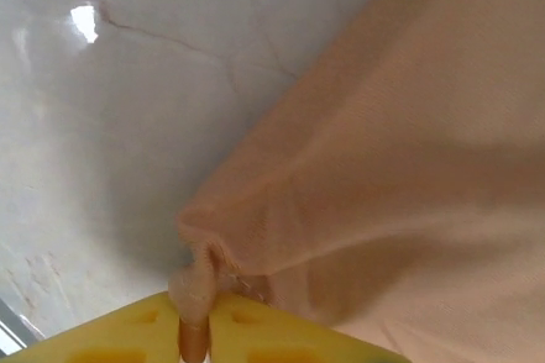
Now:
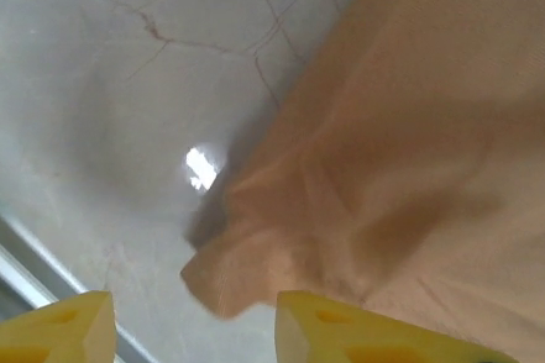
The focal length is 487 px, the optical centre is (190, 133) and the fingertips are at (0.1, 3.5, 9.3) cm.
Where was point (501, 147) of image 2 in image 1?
[506, 199]
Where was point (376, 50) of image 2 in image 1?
[380, 71]
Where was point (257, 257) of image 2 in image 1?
[201, 289]
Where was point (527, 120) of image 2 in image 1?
[541, 173]
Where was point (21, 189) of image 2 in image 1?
out of view
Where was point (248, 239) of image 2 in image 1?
[192, 270]
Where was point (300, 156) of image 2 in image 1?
[272, 184]
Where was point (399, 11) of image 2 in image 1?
[415, 29]
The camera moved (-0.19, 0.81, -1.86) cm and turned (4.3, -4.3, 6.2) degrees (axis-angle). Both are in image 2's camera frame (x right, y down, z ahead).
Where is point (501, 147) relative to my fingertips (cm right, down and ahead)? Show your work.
In image 1: (506, 199)
Lens distortion: small
With the camera's turn undone = (506, 199) rotated by (-4.3, 4.3, -6.2) degrees = (572, 202)
Parallax in x = 572 - 501 = 71 px
Pixels from centre = 572 - 190 = 382 px
Depth = (focal length * move right - pixels from centre * move ahead) / parallax = (487 * (-0.19) - 382 * (-1.86)) / 71 = (-92.53 - (-710.52)) / 71 = 617.99 / 71 = 8.7 cm
Right of the camera = (x - centre x) * depth / focal length = (501 - 190) * 8.7 / 487 = 5.6 cm
Down from the camera = (y - centre y) * depth / focal length = (147 - 133) * 8.7 / 487 = 0.3 cm
Offset = (right, down, depth) - fingertips = (5.6, 0.3, 8.7) - (0.1, 3.5, 9.3) = (5.5, -3.2, -0.6) cm
Between the fingers? no
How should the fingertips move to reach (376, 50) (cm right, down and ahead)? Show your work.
In image 1: (380, 71)
Lens distortion: small
With the camera's turn undone = (380, 71) rotated by (-4.3, 4.3, -6.2) degrees = (415, 84)
Parallax in x = 415 - 376 = 39 px
Pixels from centre = 415 - 190 = 225 px
Depth = (focal length * move right - pixels from centre * move ahead) / parallax = (487 * (-0.19) - 225 * (-1.86)) / 39 = (-92.53 - (-418.5)) / 39 = 325.97 / 39 = 8.4 cm
Right of the camera = (x - centre x) * depth / focal length = (376 - 190) * 8.4 / 487 = 3.2 cm
Down from the camera = (y - centre y) * depth / focal length = (50 - 133) * 8.4 / 487 = -1.4 cm
Offset = (right, down, depth) - fingertips = (3.2, -1.4, 8.4) - (0.1, 3.5, 9.3) = (3.1, -4.9, -0.9) cm
Between the fingers? no
